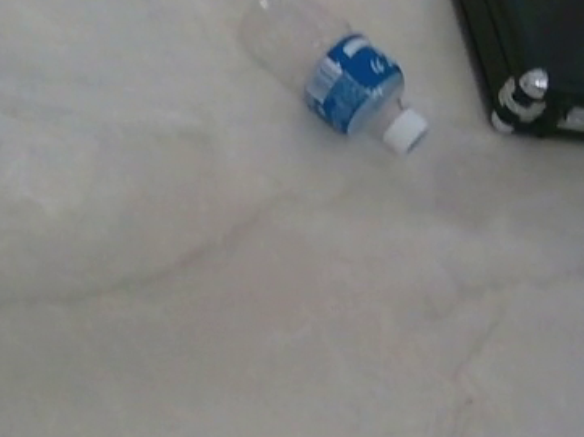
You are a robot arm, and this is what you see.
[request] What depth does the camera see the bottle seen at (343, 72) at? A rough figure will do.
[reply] 0.46 meters, roughly.
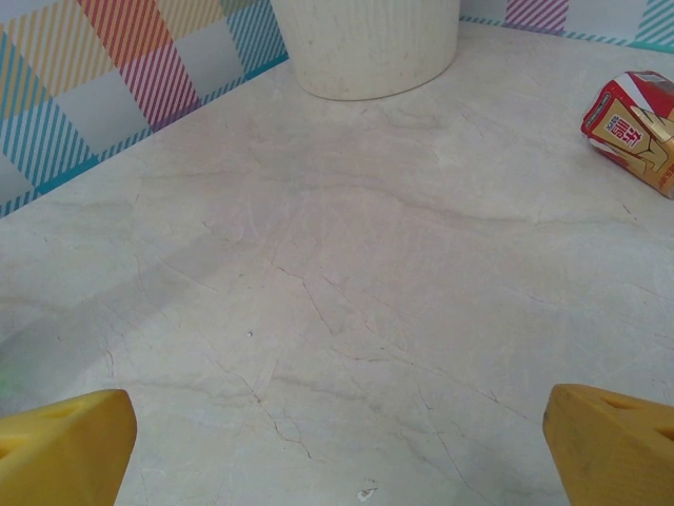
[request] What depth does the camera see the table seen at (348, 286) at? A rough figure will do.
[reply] 0.32 meters, roughly.
